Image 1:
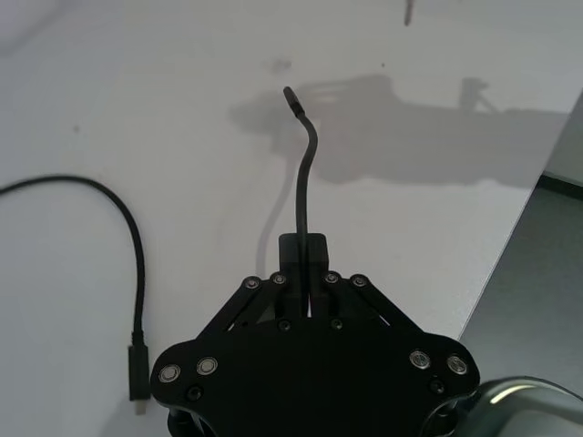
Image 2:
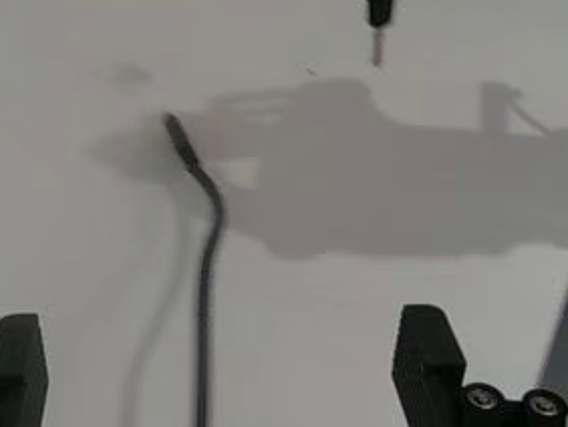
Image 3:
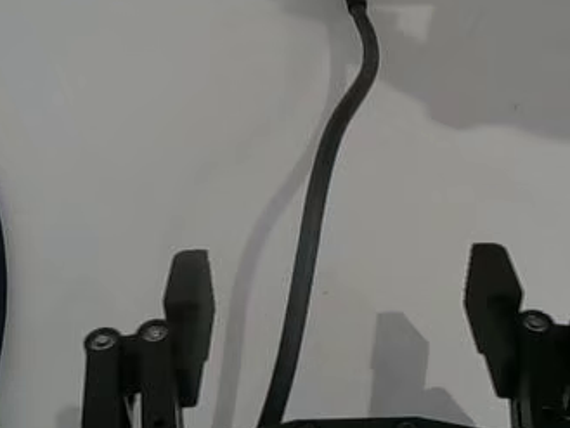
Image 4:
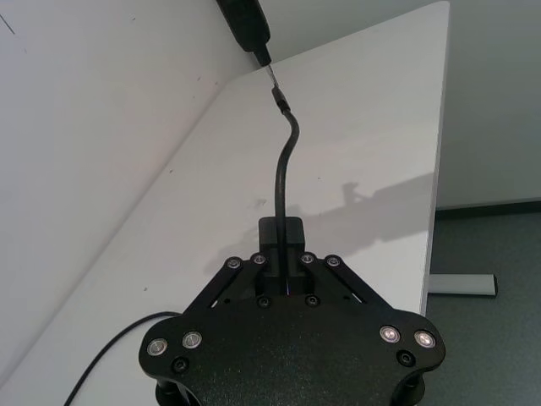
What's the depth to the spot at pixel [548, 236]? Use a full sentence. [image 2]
The range from the camera to the spot at pixel [548, 236] is 0.314 m.
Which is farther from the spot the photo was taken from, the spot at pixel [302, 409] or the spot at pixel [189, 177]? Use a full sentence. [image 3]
Out of the spot at pixel [302, 409] and the spot at pixel [189, 177], the one further from the camera is the spot at pixel [189, 177].
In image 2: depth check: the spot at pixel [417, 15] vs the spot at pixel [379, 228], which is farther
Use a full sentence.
Of the pair the spot at pixel [417, 15] and the spot at pixel [379, 228], the one farther out is the spot at pixel [417, 15].
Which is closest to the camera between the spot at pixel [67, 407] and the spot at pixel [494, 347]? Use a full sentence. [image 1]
Of the spot at pixel [67, 407] and the spot at pixel [494, 347], the lower depth value goes to the spot at pixel [67, 407].
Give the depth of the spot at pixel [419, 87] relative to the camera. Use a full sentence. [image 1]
The distance from the camera to the spot at pixel [419, 87] is 0.267 m.
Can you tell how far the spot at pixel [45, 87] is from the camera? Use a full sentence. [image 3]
The camera is separated from the spot at pixel [45, 87] by 0.266 m.
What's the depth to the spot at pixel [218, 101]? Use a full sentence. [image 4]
The spot at pixel [218, 101] is at a depth of 0.825 m.
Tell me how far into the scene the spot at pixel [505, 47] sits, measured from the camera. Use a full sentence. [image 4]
The z-distance from the camera to the spot at pixel [505, 47] is 0.716 m.
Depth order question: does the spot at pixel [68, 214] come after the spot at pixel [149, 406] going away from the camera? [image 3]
Yes.
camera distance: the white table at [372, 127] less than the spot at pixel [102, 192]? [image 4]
Yes.
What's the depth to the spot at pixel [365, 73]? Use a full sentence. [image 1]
The spot at pixel [365, 73] has a depth from the camera of 0.282 m.
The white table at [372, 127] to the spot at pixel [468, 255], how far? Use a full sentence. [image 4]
From the white table at [372, 127] to the spot at pixel [468, 255] it is 0.828 m.
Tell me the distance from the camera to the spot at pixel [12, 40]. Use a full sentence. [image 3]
Relative to the camera, the spot at pixel [12, 40] sits at a depth of 0.281 m.
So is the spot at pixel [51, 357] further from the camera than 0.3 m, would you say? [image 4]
Yes.
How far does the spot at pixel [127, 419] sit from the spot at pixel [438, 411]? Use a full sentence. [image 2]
The real-world distance between the spot at pixel [438, 411] and the spot at pixel [127, 419] is approximately 0.137 m.
